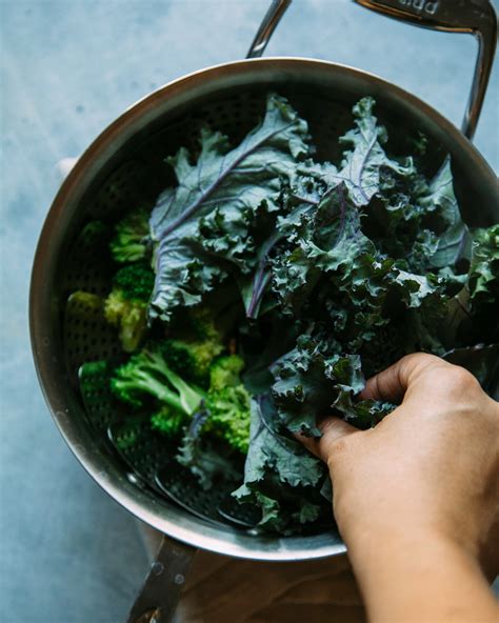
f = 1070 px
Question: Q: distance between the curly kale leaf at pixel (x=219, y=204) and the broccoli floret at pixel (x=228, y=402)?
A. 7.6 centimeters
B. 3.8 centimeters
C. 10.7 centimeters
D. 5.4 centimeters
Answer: C

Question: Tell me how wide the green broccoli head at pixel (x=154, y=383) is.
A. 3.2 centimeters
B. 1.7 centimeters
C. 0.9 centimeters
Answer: A

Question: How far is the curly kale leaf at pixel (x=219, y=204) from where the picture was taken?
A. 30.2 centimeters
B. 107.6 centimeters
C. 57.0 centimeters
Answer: C

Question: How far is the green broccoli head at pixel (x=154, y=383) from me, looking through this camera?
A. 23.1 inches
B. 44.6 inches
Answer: A

